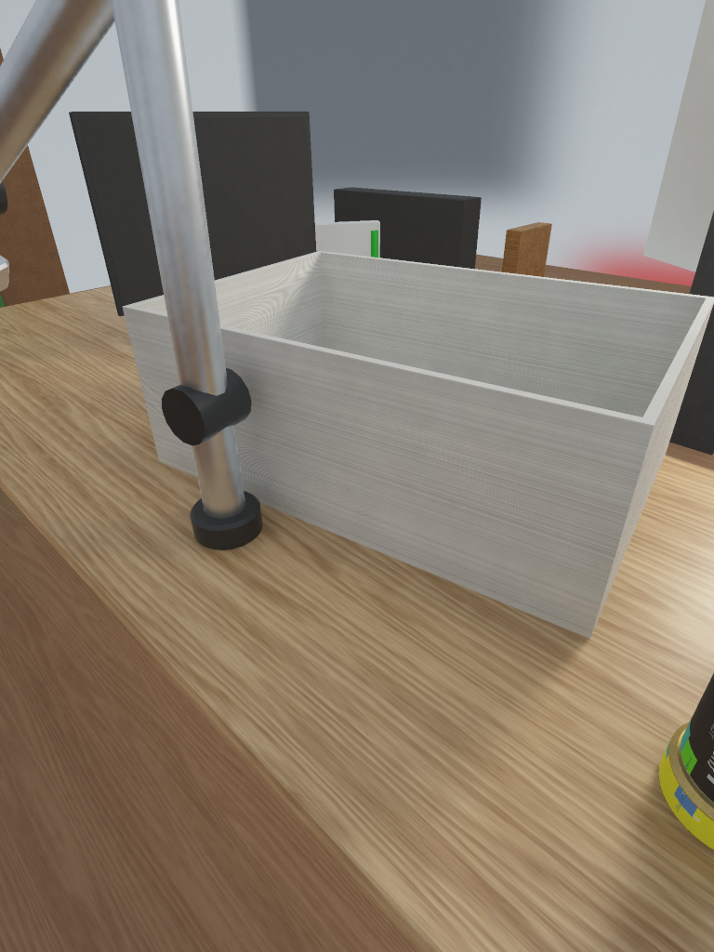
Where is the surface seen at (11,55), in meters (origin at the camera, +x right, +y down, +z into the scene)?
(-0.294, -0.358, 0.476)

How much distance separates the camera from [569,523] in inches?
18.64

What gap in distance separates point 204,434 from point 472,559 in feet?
0.952

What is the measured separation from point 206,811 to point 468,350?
100.4cm

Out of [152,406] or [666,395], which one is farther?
[152,406]

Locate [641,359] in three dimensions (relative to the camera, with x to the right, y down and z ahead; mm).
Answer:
(379, -156, 748)

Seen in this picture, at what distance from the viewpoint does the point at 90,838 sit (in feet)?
3.499

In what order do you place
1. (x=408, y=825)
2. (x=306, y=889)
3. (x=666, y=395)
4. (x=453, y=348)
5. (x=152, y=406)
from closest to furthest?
(x=408, y=825)
(x=666, y=395)
(x=152, y=406)
(x=453, y=348)
(x=306, y=889)

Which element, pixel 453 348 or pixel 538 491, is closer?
pixel 538 491

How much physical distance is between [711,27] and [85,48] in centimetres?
594.0

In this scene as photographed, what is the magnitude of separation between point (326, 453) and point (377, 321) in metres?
0.430

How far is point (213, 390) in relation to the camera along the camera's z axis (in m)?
0.546

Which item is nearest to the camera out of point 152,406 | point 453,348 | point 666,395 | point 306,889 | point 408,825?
point 408,825

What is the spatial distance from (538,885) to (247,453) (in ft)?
1.634

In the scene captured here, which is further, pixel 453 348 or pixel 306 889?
pixel 306 889

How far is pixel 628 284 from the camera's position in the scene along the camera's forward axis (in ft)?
14.944

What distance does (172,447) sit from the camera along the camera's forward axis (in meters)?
0.766

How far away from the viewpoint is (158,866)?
1024mm

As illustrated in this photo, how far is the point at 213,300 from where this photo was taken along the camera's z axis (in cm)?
51.1

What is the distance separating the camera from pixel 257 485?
2.288 feet

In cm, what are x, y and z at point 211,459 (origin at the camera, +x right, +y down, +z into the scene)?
(-15.1, -1.7, 58.3)

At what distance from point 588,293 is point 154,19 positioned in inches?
22.78

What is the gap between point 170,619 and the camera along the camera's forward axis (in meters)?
0.544
